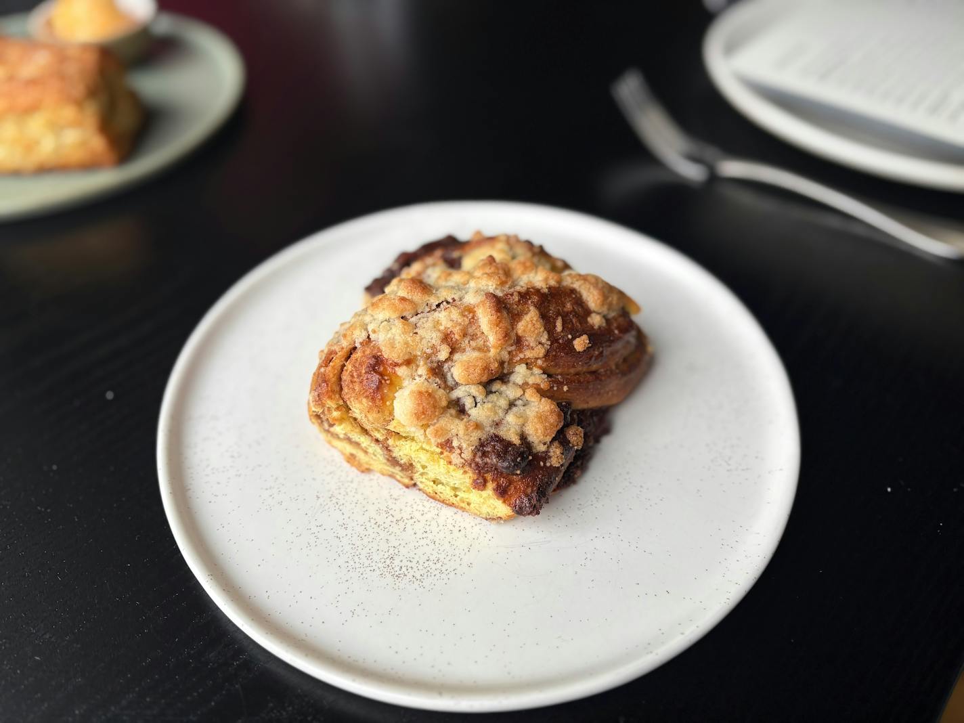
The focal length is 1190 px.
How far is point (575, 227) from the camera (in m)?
0.486
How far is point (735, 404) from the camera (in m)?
0.418
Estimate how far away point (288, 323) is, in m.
0.451
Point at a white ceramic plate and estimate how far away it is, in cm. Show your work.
Position in the image: (436, 558)
Edges: (162, 481), (793, 491)
Size in the image = sqrt((793 - 162)^2 + (491 - 481)^2) = 631 px
True size: about 20.5 cm
Depth = focal length * true size / size in the image = 1190 * 20.5 / 631 = 38.7 cm
